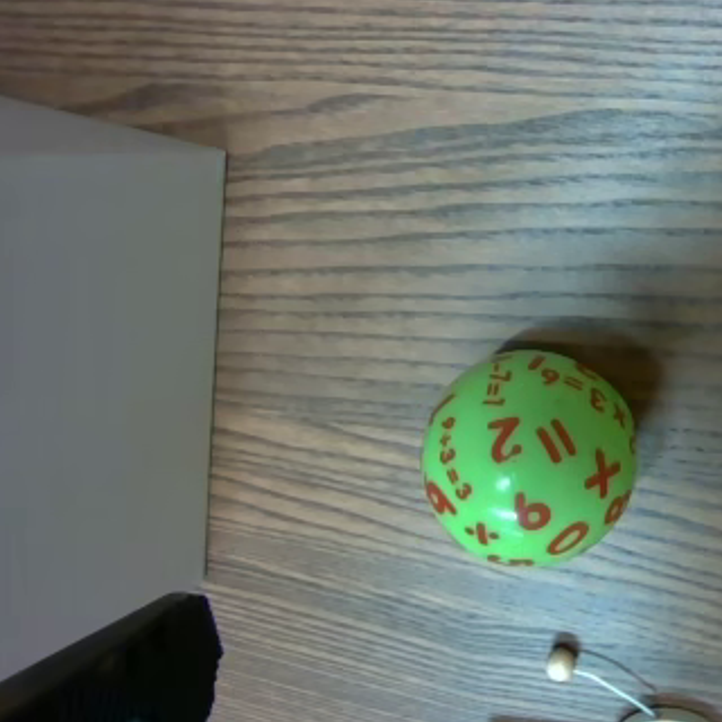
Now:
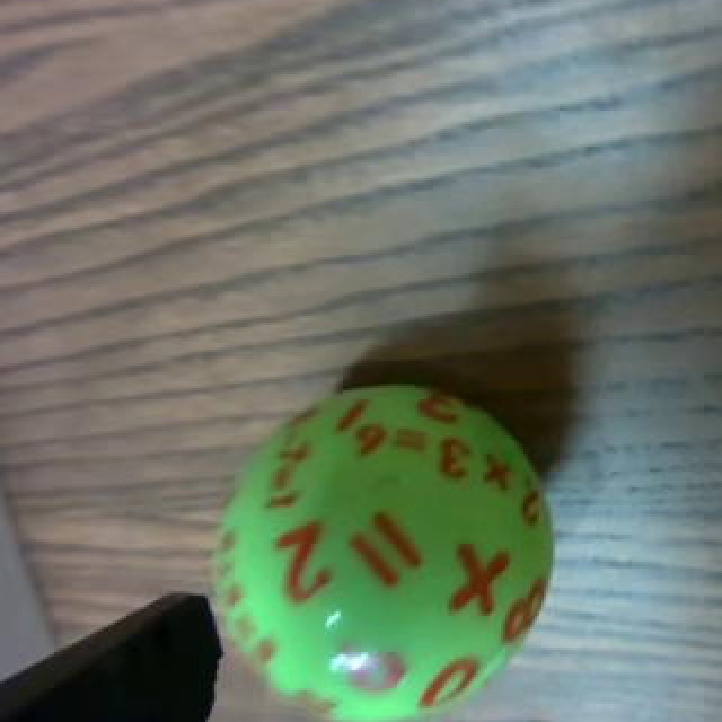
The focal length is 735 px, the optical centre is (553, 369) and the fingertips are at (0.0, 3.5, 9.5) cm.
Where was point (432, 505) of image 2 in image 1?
[585, 422]
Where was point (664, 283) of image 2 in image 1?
out of view
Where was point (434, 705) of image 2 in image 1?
[555, 552]
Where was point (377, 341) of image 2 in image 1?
[532, 326]
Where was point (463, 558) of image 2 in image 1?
[597, 458]
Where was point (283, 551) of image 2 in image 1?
[492, 430]
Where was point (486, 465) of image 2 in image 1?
[614, 409]
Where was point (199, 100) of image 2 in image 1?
[461, 148]
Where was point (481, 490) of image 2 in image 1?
[611, 422]
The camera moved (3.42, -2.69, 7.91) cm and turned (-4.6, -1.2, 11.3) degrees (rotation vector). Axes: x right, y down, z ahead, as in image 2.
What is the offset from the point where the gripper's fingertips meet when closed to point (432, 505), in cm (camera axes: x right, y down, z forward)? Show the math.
In image 1: (585, 422)
Lens distortion: small
With the camera's turn undone = (585, 422) rotated by (4.6, 1.2, -11.3) degrees = (604, 355)
Disparity in x = 604 - 432 = 172 px
Pixels from centre = 604 - 553 = 51 px
Depth = (focal length · move right - pixels from centre · move ahead) / disparity = (735 · 3.42 - 51 · 7.91) / 172 = (2513.7 - 403.41) / 172 = 2110.29 / 172 = 12.3 cm
Right of the camera = (x - centre x) · depth / focal length = (432 - 553) · 12.3 / 735 = -2.0 cm
Down from the camera = (y - centre y) · depth / focal length = (505 - 369) · 12.3 / 735 = 2.3 cm
From the fingertips = (right, down, depth) - fingertips = (-2.0, 2.3, 12.3) - (0.0, 3.5, 9.5) = (-2.0, -1.2, 2.8) cm
Is that point where the fingertips would close? no
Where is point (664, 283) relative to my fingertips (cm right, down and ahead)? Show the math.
In image 1: out of view, so can't triangulate
Depth ≈ 15.2 cm
Right of the camera = (x - centre x) · depth / focal length = (664 - 553) · 15.2 / 735 = 2.3 cm
Down from the camera = (y - centre y) · depth / focal length = (283 - 369) · 15.2 / 735 = -1.8 cm
From the fingertips = (right, down, depth) - fingertips = (2.3, -1.8, 15.2) - (0.0, 3.5, 9.5) = (2.3, -5.3, 5.7) cm
Is that point where the fingertips would close? no
